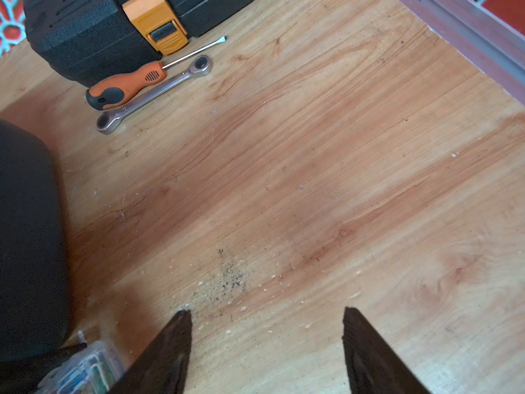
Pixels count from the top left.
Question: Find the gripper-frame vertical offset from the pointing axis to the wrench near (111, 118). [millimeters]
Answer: The gripper's vertical error to the wrench near (111, 118), expressed in its own frame, is 32 mm up.

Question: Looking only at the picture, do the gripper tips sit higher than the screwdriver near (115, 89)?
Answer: No.

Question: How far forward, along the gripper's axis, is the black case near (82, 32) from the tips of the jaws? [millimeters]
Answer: 188 mm more.

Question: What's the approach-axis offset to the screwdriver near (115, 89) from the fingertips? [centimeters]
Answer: That'd be 19.8 cm.

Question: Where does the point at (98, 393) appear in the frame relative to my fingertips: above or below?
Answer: In the frame, the point at (98, 393) is below the fingertips.

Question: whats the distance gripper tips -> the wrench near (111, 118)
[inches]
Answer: About 10.2 in.

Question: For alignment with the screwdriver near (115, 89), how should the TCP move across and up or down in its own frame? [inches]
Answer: Move the gripper 6.2 in left and 2.3 in up.

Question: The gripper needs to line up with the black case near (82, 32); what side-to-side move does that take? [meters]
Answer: From here, 0.170 m left.

